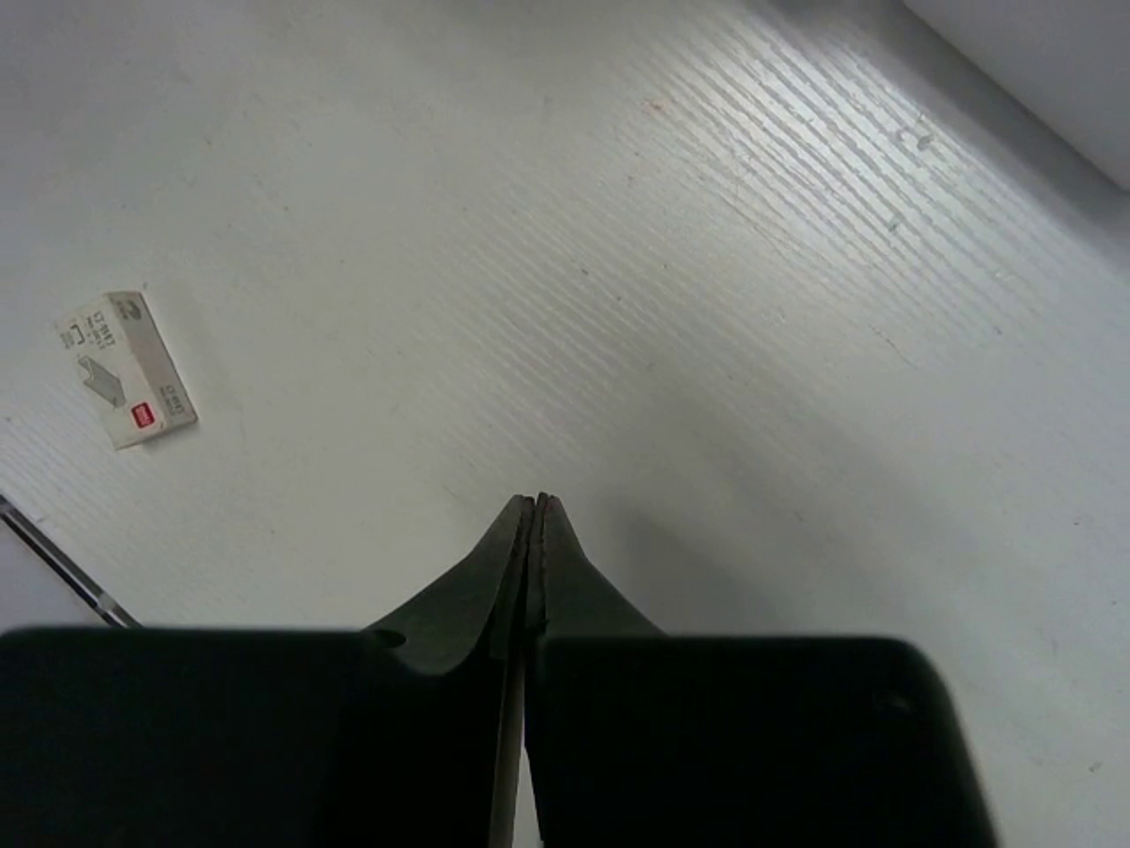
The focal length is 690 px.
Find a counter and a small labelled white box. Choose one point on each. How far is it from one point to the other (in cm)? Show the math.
Counter: pixel (760, 267), depth: about 20.6 cm
Small labelled white box: pixel (128, 368), depth: about 25.8 cm
Difference in the image plane: about 22.4 cm
Depth difference = 25.8 - 20.6 = 5.2 cm
Total distance = sqrt(difference in the image plane^2 + depth difference^2) = sqrt(22.4^2 + 5.2^2) = 23.0 cm
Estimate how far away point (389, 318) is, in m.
0.241
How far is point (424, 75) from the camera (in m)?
0.219
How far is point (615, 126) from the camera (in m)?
0.208
